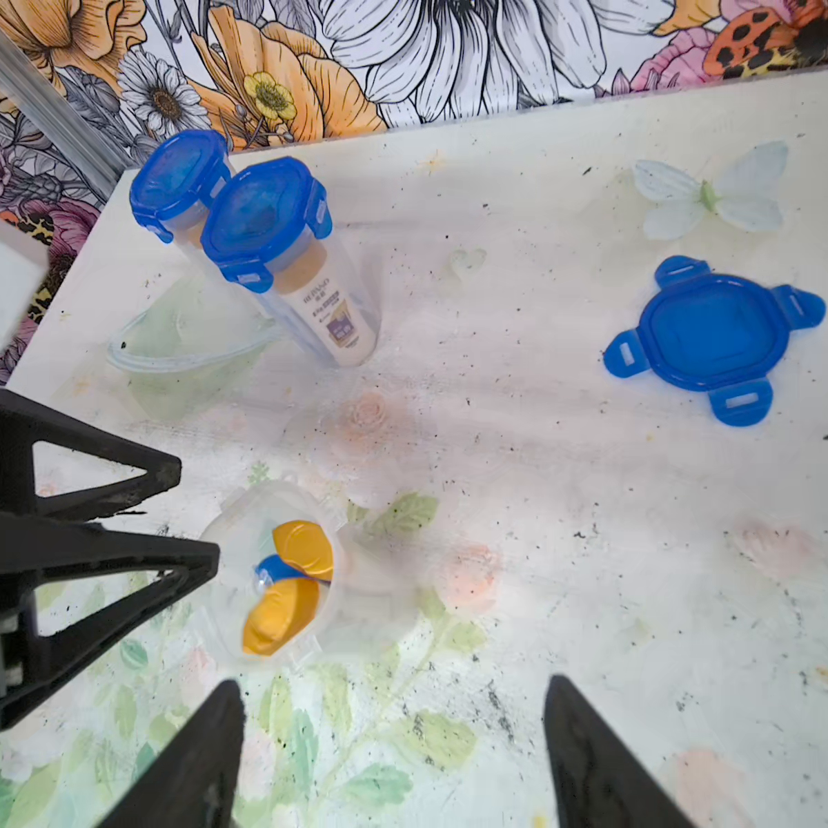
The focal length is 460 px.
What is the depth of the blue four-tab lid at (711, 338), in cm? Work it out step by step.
True size ≈ 8.7 cm
Endpoints: (689, 390), (739, 277)
Size in pixels = √((739 - 689)² + (390 - 277)²) = 124 px
Depth = focal length × true size / size in pixels = 460 × 8.7 / 124 = 32.3 cm
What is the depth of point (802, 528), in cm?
26.6
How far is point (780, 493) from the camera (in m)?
0.275
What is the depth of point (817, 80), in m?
0.364
